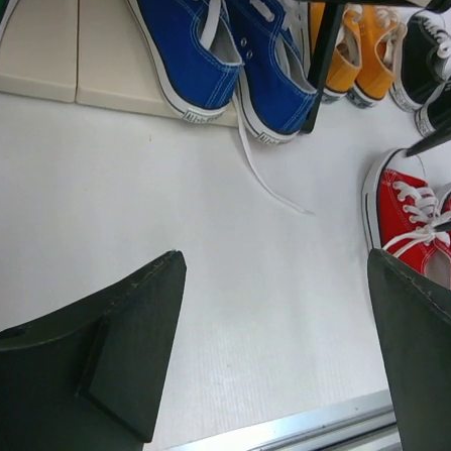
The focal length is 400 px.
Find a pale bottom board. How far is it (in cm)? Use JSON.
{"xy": [37, 54], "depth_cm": 33.3}
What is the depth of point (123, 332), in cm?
9.2
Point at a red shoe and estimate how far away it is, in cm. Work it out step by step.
Position in the image: (401, 214)
Edge pixels: (365, 230), (439, 215)
Apparent span = √((439 - 365)² + (230 - 215)²) = 76 px
Physical span ≈ 8.9 cm
Distance from the camera = focal length · physical span / apparent span = 400 · 8.9 / 76 = 46.8 cm
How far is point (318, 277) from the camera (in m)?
0.428
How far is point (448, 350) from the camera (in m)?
0.080
